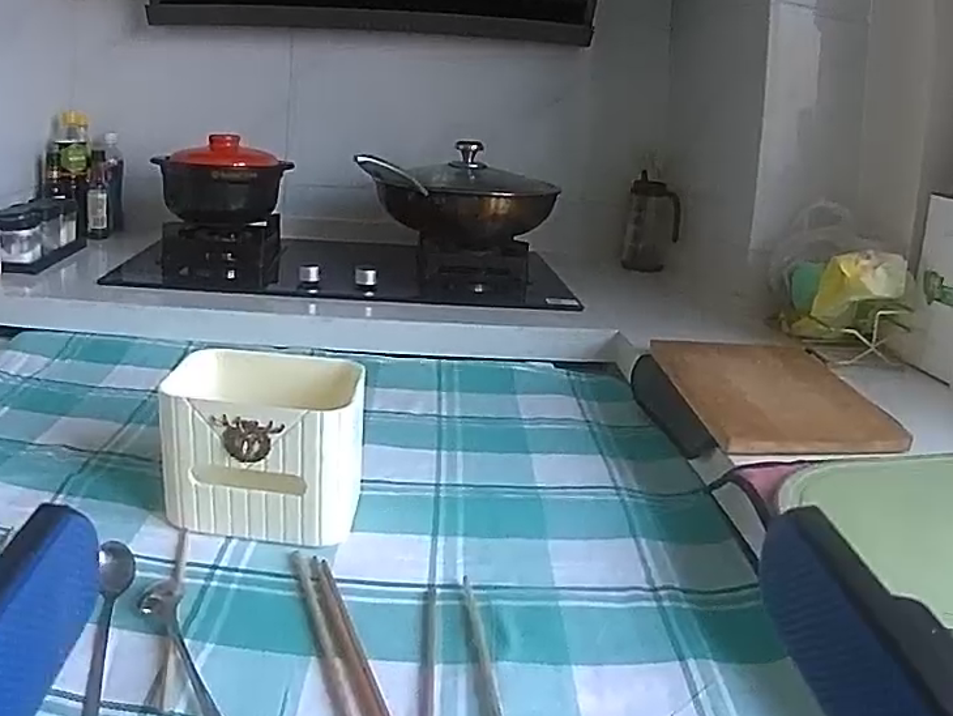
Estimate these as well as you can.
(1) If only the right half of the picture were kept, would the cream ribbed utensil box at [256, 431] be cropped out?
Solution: Yes
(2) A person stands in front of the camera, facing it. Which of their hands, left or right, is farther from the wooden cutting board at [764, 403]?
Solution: Right
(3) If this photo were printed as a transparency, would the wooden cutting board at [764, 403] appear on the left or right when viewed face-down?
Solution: Left
